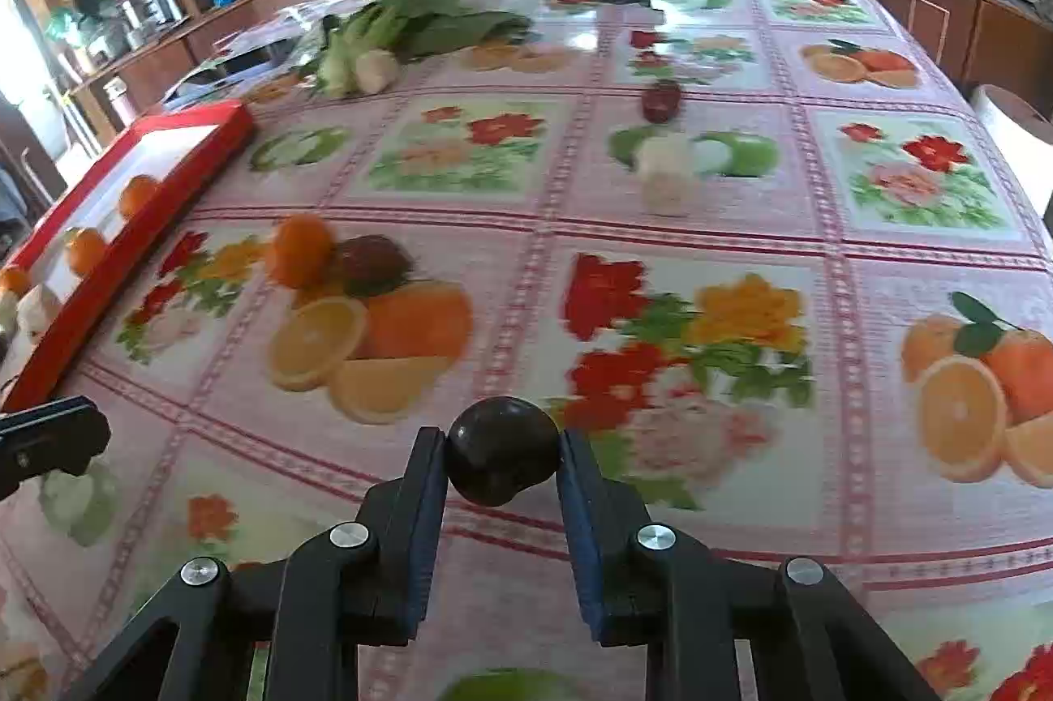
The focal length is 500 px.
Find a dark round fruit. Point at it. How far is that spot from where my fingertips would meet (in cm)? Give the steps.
Where the fingertips would meet: pixel (499, 450), depth ≈ 12.9 cm
Dark round fruit: pixel (500, 447), depth ≈ 11.1 cm
Ahead = object depth − fingertip depth = 11.1 − 12.9 = -1.8 cm
Right of the fingertips ≈ 0.0 cm
Down from the fingertips ≈ -0.6 cm
Total distance = √(ahead² + right² + down²) = √((-1.8)² + 0.0² + (-0.6)²) = 1.9 cm
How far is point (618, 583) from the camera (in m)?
0.070
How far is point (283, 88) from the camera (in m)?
0.390
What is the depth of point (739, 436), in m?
0.134
